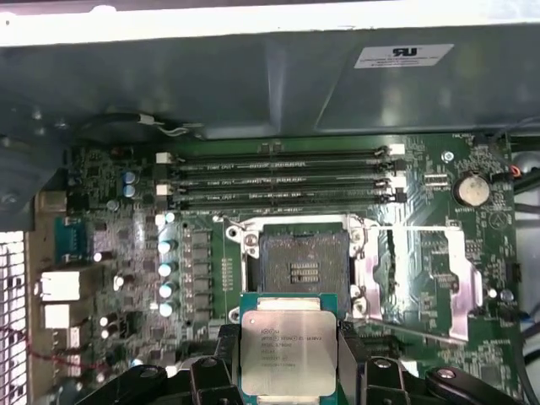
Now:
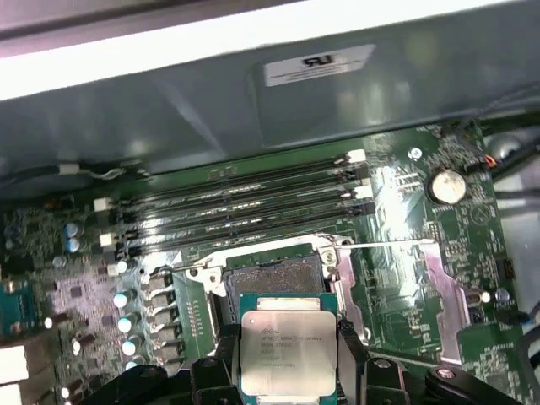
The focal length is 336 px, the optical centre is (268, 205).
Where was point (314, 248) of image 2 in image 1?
[344, 227]
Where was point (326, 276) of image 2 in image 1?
[351, 254]
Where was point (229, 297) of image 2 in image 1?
[262, 260]
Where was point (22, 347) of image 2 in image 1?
[77, 272]
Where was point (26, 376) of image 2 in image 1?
[77, 298]
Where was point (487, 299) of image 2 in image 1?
[493, 295]
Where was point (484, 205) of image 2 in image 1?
[503, 212]
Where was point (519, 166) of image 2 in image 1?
[537, 184]
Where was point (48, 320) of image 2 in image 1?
[98, 254]
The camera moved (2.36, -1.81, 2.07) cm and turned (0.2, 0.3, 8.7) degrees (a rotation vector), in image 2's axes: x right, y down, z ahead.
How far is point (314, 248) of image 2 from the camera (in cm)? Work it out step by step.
Same point in image 1: (344, 227)
Lens distortion: small
With the camera's turn undone = (344, 227) rotated by (-0.2, -0.3, -8.7) degrees = (345, 217)
Parallax in x = 345 − 314 = 31 px
Pixels from centre = 345 − 268 = 77 px
Depth = (focal length × move right − pixels from centre × move ahead) / parallax = (336 × 2.36 − 77 × 2.07) / 31 = (792.96 − 159.39) / 31 = 633.57 / 31 = 20.4 cm
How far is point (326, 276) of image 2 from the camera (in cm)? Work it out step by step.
Same point in image 1: (351, 254)
Lens distortion: small
With the camera's turn undone = (351, 254) rotated by (-0.2, -0.3, -8.7) degrees = (356, 242)
Parallax in y = 242 − 276 = -34 px
Pixels from centre = 242 − 205 = 37 px
Depth = (focal length × move down − pixels from centre × move ahead) / parallax = (336 × (-1.81) − 37 × 2.07) / (-34) = (-608.16 − 76.59) / (-34) = -684.75 / (-34) = 20.1 cm
